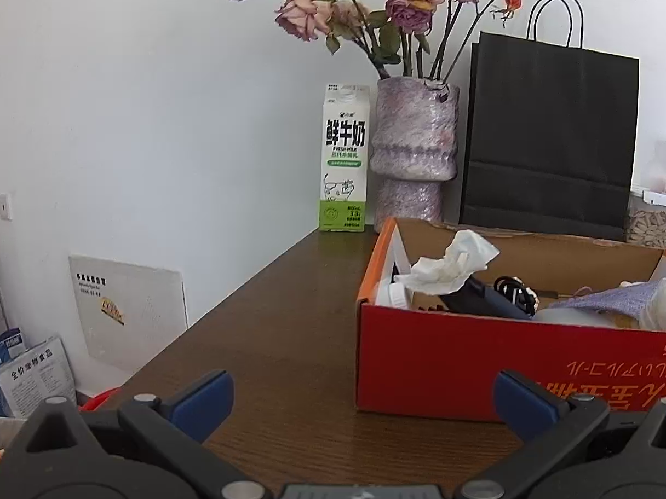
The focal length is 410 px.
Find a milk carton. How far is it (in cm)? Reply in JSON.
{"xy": [344, 160], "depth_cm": 61.4}
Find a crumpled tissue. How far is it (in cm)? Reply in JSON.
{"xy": [455, 261], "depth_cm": 25.5}
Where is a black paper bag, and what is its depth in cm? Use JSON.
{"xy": [551, 140], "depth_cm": 53.2}
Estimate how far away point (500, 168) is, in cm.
55.7
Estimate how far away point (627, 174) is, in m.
0.503
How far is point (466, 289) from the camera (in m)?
0.259
